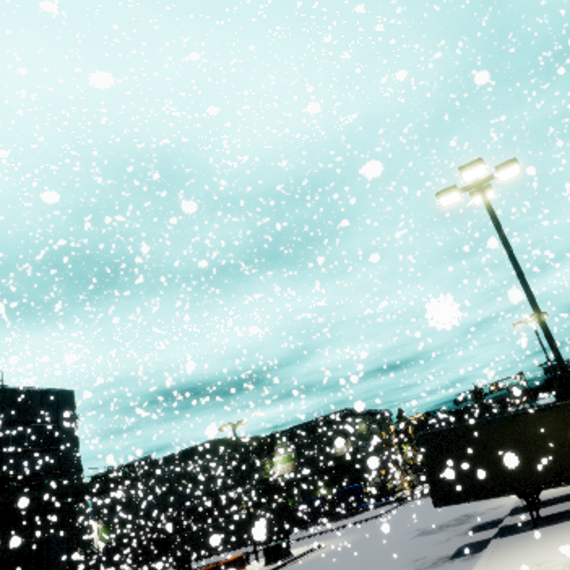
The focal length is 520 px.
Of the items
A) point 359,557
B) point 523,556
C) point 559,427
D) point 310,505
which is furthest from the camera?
point 310,505

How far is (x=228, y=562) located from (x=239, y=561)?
1.42 m

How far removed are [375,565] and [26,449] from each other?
24.7 metres

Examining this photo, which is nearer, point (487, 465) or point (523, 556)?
point (523, 556)

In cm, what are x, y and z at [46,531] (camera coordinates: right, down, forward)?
(-1477, 1543, 3649)

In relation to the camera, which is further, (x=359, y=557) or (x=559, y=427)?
(x=359, y=557)

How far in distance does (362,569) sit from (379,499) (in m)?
60.2

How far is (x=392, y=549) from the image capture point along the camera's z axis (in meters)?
27.4

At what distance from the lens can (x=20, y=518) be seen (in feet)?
116

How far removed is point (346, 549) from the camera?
3375 centimetres

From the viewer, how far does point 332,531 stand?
5190cm

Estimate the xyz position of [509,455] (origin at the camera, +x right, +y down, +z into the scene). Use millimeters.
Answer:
(2670, 1971, 6043)

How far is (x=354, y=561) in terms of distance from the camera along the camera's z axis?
2768 centimetres

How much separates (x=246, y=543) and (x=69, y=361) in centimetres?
6432

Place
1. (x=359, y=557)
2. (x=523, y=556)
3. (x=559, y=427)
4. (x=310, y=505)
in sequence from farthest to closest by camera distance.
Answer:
(x=310, y=505), (x=359, y=557), (x=559, y=427), (x=523, y=556)

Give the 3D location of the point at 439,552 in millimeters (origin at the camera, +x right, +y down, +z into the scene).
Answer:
(6594, 10983, 22074)

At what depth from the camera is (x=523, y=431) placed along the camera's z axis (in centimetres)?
1945

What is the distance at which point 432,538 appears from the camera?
87.7 feet

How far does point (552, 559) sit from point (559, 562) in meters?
0.55

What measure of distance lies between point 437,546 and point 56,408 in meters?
28.5

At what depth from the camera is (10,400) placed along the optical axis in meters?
37.4

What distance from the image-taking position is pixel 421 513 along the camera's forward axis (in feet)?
136
